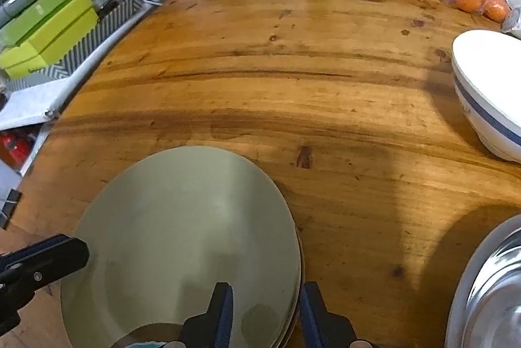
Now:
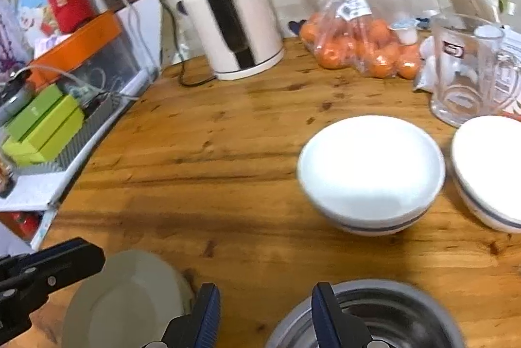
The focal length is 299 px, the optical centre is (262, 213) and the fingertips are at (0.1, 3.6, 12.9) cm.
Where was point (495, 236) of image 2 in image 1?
out of view
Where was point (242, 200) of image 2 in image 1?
[339, 101]
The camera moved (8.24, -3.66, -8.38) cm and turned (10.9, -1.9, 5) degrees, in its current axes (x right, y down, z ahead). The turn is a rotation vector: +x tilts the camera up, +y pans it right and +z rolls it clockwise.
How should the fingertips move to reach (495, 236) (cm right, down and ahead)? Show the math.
Match in image 1: out of view, so can't triangulate
Depth by eye ≈ 19.9 cm
Right of the camera ≈ 20.0 cm
Down from the camera ≈ 1.9 cm
Offset = (right, down, depth) − fingertips = (20.0, 1.9, 19.9) − (0.1, 3.6, 12.9) = (19.9, -1.7, 7.0) cm
Between the fingers? no
